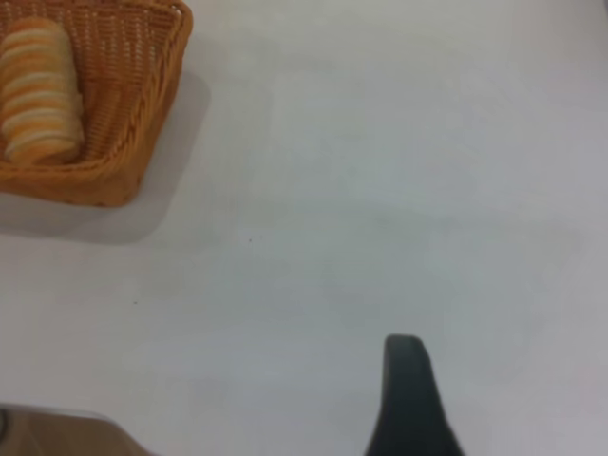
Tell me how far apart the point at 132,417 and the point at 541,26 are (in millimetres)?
553

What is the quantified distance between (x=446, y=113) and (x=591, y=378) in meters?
0.266

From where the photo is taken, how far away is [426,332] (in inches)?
17.46

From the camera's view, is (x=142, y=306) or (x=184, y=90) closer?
(x=142, y=306)

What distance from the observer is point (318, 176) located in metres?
0.517

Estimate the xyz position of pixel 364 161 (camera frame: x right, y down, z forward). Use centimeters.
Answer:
(6.0, -6.5, 52.5)

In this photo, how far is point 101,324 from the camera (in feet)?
1.455

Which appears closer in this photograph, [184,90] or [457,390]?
[457,390]

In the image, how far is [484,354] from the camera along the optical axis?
43.5 cm

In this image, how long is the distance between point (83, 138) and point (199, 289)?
0.172m

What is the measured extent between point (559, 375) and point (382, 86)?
0.307 meters

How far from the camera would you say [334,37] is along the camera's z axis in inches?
23.85

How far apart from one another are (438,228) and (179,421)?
0.845 ft

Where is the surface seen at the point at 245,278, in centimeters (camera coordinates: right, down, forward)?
(-4.3, 3.7, 46.4)

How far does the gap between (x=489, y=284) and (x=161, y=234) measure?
271mm

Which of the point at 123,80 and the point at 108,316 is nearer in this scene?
the point at 108,316

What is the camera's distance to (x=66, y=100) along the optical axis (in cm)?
49.5

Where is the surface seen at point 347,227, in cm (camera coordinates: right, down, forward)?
(4.1, -0.5, 49.0)

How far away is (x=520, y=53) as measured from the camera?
23.52 inches

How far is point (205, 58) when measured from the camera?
1.925ft

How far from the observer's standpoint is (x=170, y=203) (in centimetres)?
49.9
